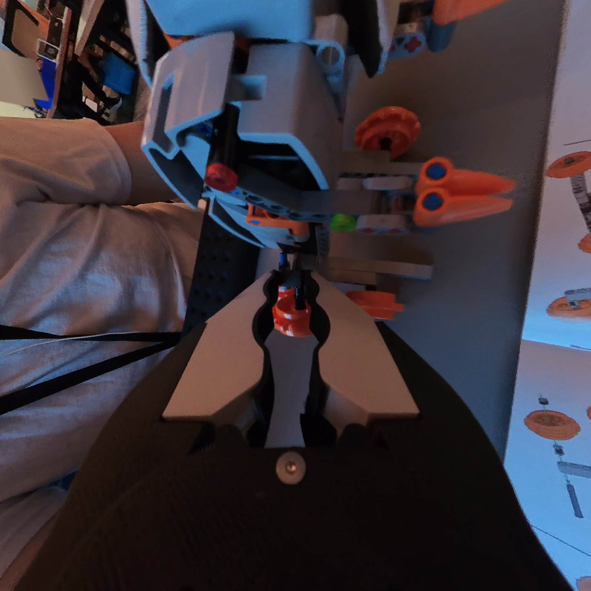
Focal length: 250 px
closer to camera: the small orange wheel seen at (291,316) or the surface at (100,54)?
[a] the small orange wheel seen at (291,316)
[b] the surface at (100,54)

a

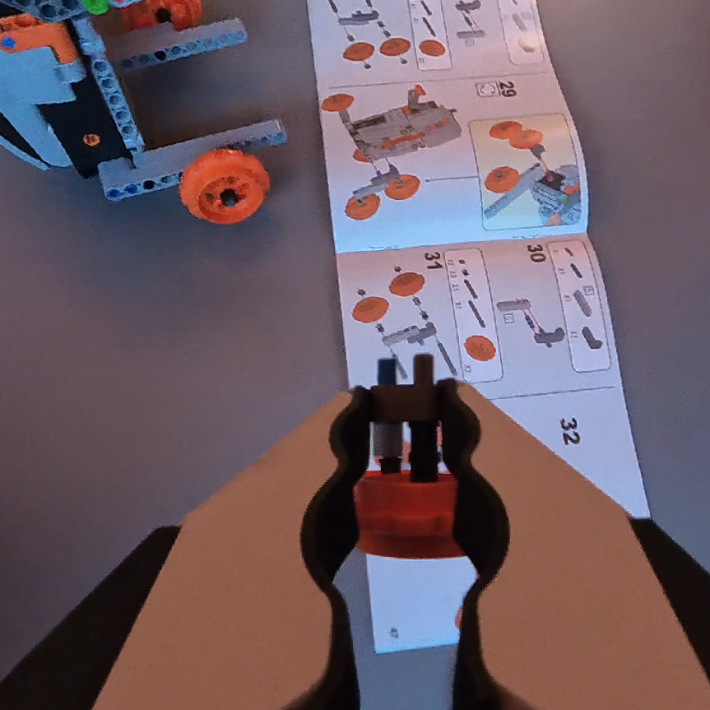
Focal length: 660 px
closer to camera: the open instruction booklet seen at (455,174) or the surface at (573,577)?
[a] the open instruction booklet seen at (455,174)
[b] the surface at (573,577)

b

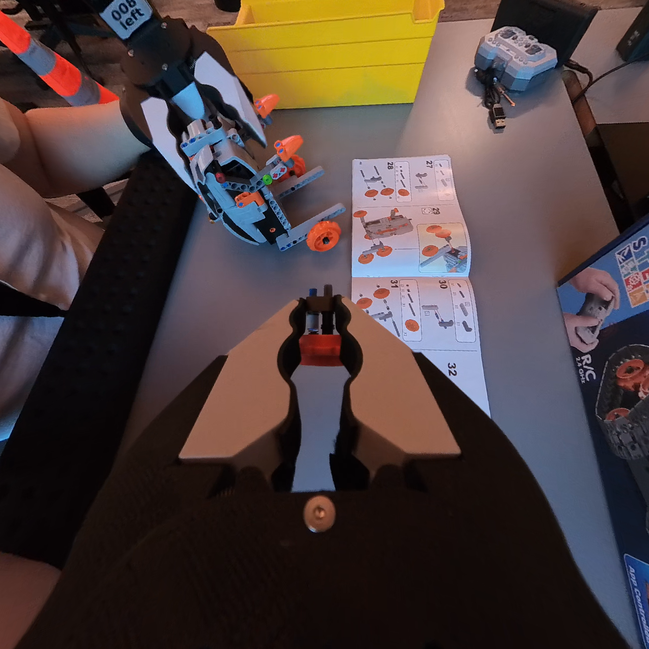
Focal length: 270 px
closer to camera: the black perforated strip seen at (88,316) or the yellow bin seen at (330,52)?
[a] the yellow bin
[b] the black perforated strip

b

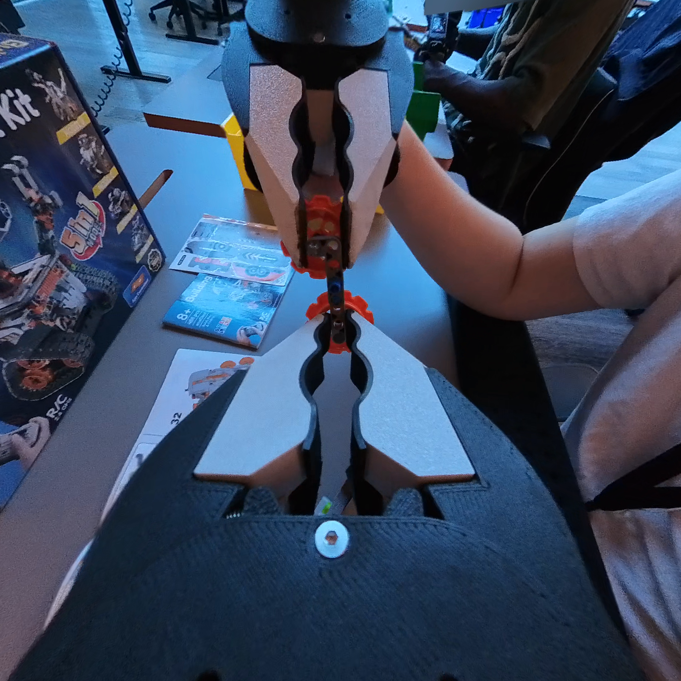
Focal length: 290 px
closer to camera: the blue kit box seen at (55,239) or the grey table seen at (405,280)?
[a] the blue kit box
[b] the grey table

a

